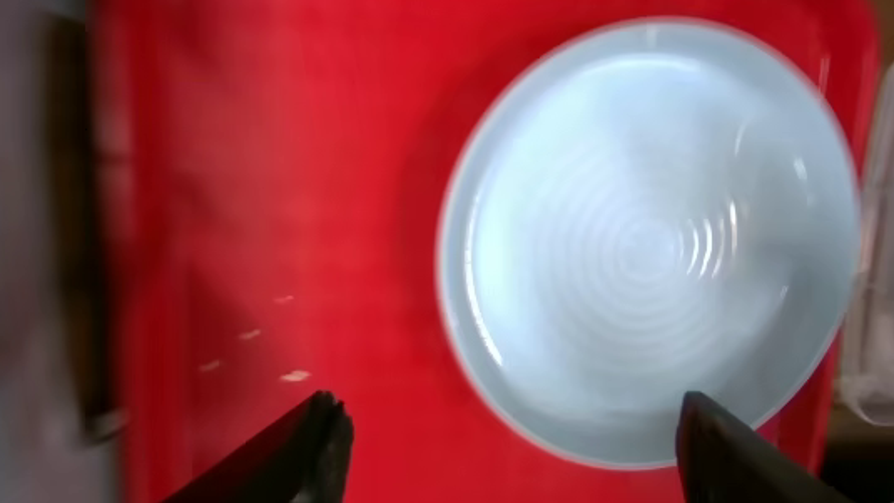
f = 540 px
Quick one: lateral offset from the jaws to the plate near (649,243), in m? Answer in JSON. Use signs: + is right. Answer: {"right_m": 0.060}
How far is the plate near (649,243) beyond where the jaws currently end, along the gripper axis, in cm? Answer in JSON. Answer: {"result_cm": 14.2}
